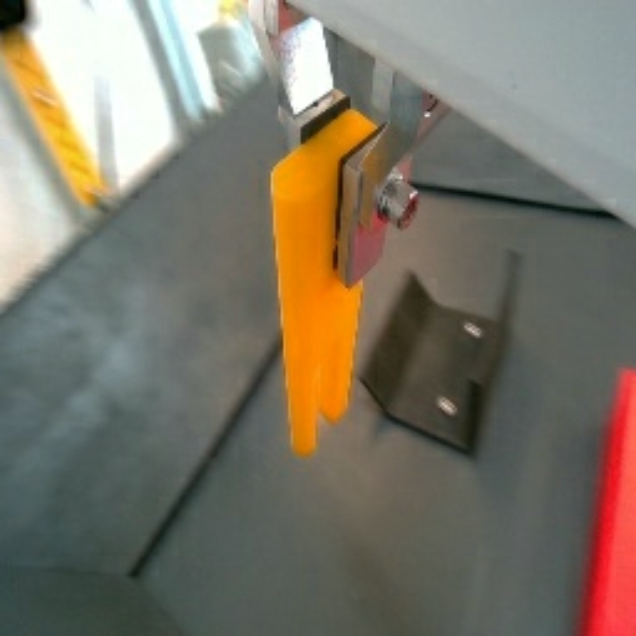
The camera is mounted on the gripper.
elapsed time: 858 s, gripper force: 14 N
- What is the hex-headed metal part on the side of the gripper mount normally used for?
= It is a bolt, normally used to fasten parts together.
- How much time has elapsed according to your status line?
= 858 s
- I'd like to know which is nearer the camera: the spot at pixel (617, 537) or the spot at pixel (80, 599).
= spot at pixel (617, 537)
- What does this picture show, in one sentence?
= It shows an orange two-fingered gripper pointing down over a grey surface, with a dark bracket-like piece nearby and a red object at the right edge.
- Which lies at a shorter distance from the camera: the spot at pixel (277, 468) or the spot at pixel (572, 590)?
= spot at pixel (572, 590)
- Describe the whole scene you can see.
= Orange gripper fingers hang from a metal mount at the top of the view, over a grey surface. A dark, bent bracket-like piece with two shiny fasteners or holes sits to the right, and part of a red object shows at the right edge. The upper left is bright and blurry, with a yellow-orange strip.
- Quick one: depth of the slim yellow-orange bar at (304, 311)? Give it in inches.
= 5.8
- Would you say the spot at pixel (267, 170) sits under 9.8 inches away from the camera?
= no
